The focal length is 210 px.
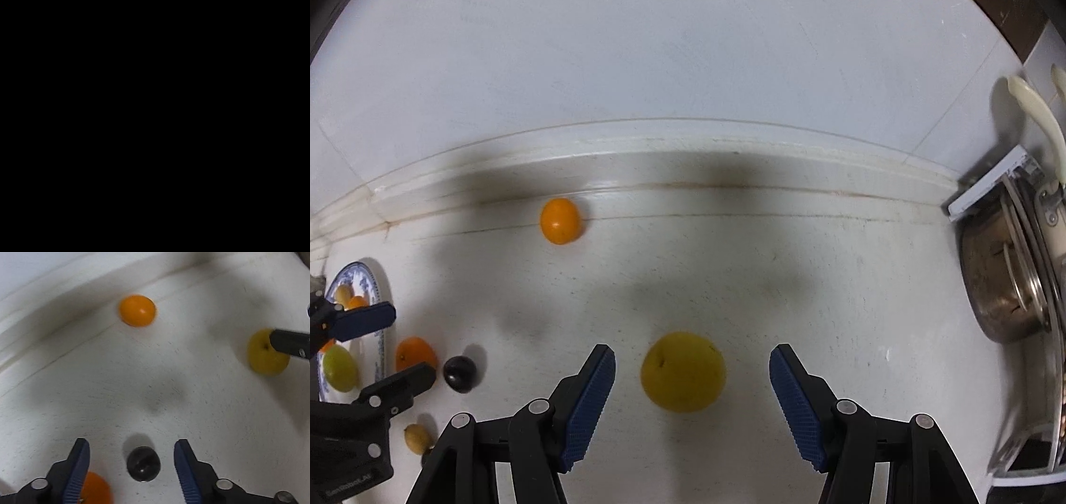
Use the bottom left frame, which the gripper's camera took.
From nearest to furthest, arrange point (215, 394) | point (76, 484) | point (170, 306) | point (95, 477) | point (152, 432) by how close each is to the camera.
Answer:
point (76, 484) < point (95, 477) < point (152, 432) < point (215, 394) < point (170, 306)

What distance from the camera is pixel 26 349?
7.22 inches

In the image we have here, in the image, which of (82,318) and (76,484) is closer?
(76,484)

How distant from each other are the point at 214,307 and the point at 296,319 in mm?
146

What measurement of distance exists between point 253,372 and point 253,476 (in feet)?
0.350

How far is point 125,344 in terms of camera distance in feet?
0.669

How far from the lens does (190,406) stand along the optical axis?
0.189m

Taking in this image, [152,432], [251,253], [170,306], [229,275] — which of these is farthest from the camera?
[251,253]

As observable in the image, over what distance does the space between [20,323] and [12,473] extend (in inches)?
5.28

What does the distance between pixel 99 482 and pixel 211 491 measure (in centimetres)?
9.2

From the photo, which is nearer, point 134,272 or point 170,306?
point 134,272

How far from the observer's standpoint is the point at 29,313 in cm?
15.6

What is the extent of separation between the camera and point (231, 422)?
0.620 ft

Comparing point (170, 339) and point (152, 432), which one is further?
point (170, 339)

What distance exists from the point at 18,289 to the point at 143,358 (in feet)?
0.430

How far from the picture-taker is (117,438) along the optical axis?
0.170 m

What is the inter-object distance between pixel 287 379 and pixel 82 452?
9.07 inches

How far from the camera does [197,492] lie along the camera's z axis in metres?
0.074

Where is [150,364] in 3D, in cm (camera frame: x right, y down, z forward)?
(-0.4, -1.3, 20.0)

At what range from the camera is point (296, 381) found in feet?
0.722

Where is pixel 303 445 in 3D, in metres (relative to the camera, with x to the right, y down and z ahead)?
(0.171, 0.071, 0.190)

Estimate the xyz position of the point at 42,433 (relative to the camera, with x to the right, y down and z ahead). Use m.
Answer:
(-0.096, 0.047, 0.161)

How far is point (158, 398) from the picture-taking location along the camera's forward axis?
188 mm
